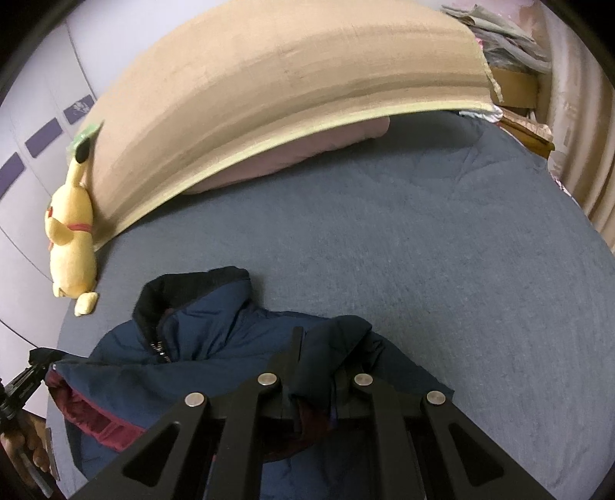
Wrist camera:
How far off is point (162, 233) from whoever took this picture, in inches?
17.2
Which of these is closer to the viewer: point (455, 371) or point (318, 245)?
point (455, 371)
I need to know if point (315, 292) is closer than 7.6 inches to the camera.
no
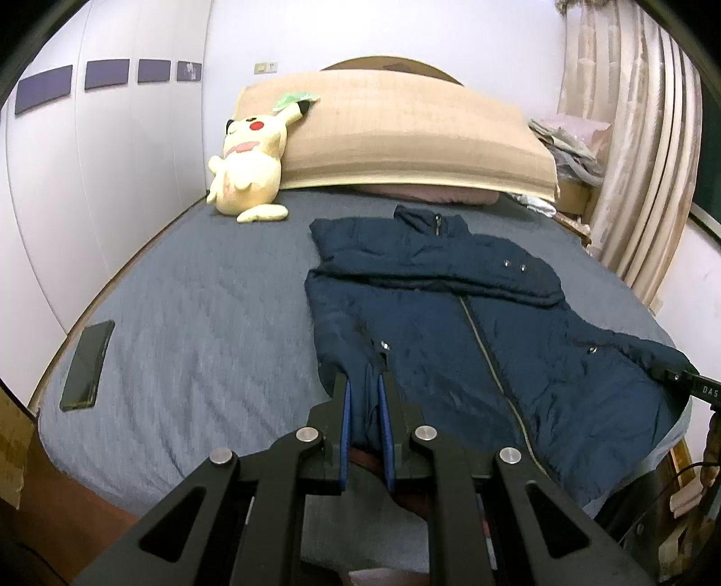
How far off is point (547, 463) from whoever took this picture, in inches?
7.7
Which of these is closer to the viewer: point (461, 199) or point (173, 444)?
point (173, 444)
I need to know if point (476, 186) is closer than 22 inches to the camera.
no
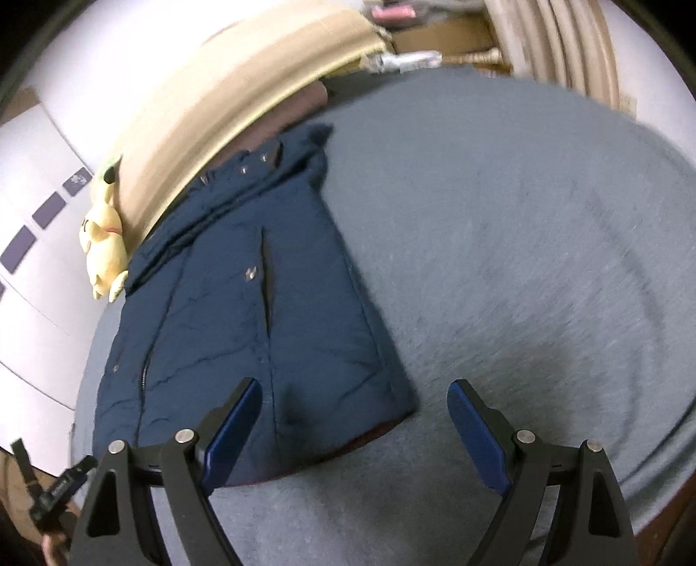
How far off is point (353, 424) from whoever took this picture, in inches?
4.8
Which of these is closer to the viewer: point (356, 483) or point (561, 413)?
point (561, 413)
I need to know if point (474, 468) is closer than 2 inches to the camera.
no
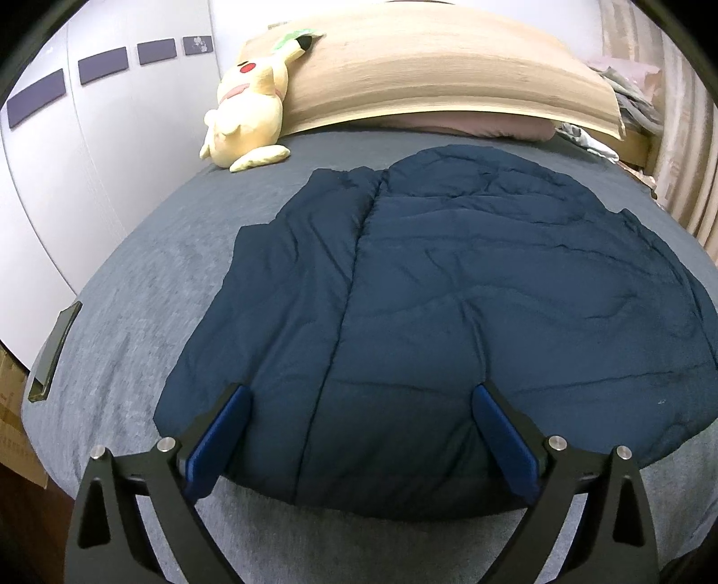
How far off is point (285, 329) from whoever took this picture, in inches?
5.1
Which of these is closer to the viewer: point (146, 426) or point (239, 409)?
point (239, 409)
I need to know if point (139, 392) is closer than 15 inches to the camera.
yes
